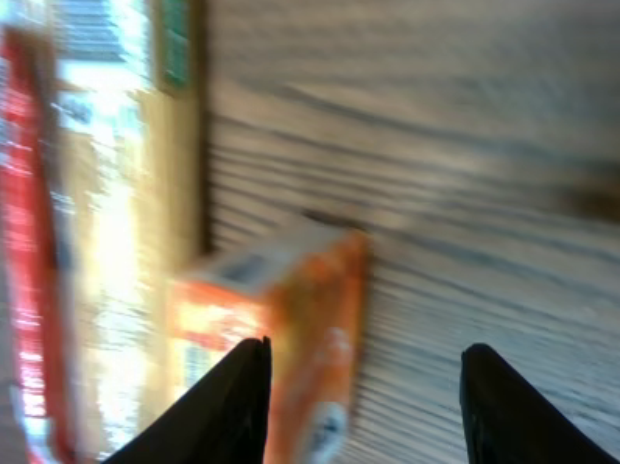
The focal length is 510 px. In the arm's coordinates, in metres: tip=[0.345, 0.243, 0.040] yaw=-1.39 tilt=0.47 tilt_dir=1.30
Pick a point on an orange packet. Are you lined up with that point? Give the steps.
Orange packet: at (278, 290)
Spot straight below the gripper: (445, 270)
Gap right in the image ≈ -0.025 m
Gap up in the image ≈ 0.007 m (measured in the arm's xy plane; from this camera angle, the point appears below the landing spot)
Image right, in the arm's axes = (cos(yaw), sin(yaw)) = (cos(-1.39), sin(-1.39)) = (0.180, -0.984)
Image up, in the arm's axes = (-sin(yaw), cos(yaw)) = (0.984, 0.180)
Move = gap right × image right + gap up × image up = -0.025 × (0.180, -0.984) + 0.007 × (0.984, 0.180) = (0.002, 0.026) m
New position = tip + move = (0.345, 0.243) + (0.002, 0.026) = (0.347, 0.269) m
Length of the move = √(0.002² + 0.026²) = 0.026 m
Lined up (within 0.02 m)? 0.026 ≥ 0.02, so no
